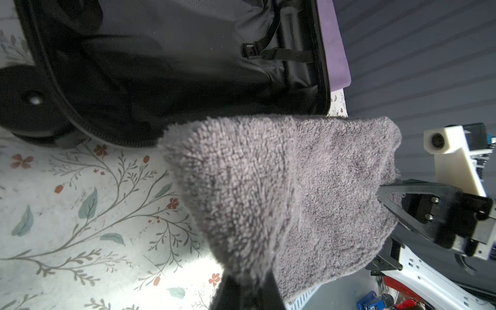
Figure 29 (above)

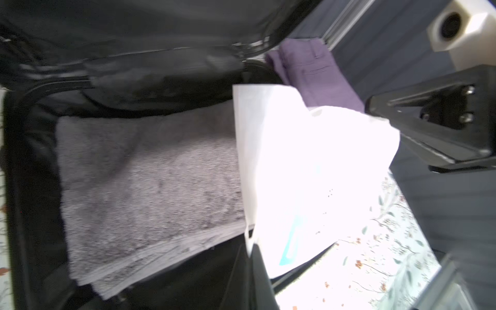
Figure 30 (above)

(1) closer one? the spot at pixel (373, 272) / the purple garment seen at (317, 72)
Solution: The spot at pixel (373, 272)
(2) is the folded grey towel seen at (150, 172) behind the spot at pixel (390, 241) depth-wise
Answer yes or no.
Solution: No
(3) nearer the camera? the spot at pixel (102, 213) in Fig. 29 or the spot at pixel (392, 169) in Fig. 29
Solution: The spot at pixel (102, 213) in Fig. 29
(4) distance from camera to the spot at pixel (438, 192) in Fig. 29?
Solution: 21.6 cm
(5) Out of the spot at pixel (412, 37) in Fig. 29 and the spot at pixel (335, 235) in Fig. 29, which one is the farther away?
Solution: The spot at pixel (412, 37) in Fig. 29
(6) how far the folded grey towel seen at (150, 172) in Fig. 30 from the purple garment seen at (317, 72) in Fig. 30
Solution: 48.6 cm
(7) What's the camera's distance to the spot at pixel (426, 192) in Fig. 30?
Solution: 50.6 cm
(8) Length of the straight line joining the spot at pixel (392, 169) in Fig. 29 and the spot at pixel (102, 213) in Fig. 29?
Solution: 36.5 cm
